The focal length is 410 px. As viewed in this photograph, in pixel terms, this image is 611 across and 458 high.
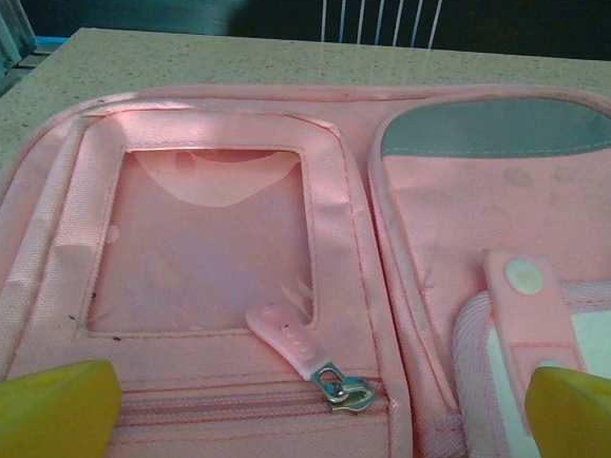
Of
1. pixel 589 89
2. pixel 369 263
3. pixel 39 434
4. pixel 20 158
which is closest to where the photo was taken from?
pixel 39 434

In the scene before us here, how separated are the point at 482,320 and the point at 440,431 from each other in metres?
0.04

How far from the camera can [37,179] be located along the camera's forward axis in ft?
0.50

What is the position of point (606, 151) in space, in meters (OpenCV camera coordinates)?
(0.128, -0.033, 0.170)

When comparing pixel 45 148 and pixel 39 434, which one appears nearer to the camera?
pixel 39 434

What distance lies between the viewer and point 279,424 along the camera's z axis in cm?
10.2

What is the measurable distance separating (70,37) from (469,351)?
18.22 inches

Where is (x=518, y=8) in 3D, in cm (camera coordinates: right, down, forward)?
(20.6, -21.2, 39.1)

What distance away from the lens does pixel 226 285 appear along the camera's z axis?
13.4cm

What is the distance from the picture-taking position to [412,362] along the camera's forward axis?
11.8 centimetres

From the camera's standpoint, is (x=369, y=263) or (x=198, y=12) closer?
(x=369, y=263)

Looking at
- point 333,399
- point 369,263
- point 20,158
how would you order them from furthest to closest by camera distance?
point 20,158, point 369,263, point 333,399

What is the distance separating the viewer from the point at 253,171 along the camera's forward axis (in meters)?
0.17

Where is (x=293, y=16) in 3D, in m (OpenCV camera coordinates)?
(-0.011, -0.211, 0.409)

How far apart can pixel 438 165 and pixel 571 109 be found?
0.07 meters

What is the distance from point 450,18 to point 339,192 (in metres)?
0.34

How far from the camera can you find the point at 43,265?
13.0cm

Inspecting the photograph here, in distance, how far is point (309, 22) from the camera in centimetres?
41.2

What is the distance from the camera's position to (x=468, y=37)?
41.3 cm

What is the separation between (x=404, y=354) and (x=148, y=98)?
14.8 cm

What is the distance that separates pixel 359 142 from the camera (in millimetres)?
179

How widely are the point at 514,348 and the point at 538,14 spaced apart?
1.327 ft
